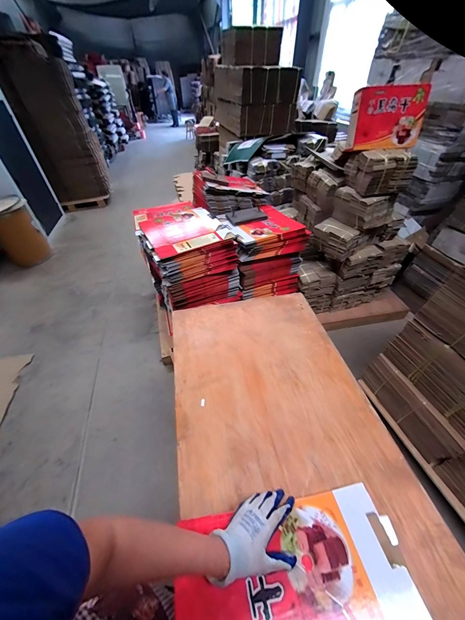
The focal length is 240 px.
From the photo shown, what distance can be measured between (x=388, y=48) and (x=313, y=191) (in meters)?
1.16

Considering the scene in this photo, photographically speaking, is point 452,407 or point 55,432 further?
point 55,432

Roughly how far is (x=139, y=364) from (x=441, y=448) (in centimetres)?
177.3

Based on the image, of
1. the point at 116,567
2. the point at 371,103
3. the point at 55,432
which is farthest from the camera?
the point at 55,432

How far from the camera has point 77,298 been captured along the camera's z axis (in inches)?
89.42

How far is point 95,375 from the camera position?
5.532ft

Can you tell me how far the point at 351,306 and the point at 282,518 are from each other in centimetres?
174.3

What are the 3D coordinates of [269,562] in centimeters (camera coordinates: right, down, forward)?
(6.7, 44.9, 42.7)

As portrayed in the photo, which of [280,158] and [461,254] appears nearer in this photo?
[461,254]

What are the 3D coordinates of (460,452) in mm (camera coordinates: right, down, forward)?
(993, 620, 1044)

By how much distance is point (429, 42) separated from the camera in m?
1.42

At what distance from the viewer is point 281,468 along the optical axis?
624 mm

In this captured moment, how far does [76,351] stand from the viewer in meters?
1.83

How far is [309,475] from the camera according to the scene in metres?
0.62

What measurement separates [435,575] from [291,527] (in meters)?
0.32

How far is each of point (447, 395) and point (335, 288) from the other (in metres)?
0.91

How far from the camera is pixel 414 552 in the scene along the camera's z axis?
52.3 centimetres

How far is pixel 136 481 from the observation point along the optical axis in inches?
52.38

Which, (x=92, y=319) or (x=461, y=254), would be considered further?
(x=92, y=319)

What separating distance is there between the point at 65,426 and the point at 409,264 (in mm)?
2764

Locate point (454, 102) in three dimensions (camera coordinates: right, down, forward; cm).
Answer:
(129.7, -121.0, 140.0)

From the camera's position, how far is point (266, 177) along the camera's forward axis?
212.5cm

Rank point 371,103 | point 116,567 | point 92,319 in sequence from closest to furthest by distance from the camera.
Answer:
point 116,567 < point 371,103 < point 92,319
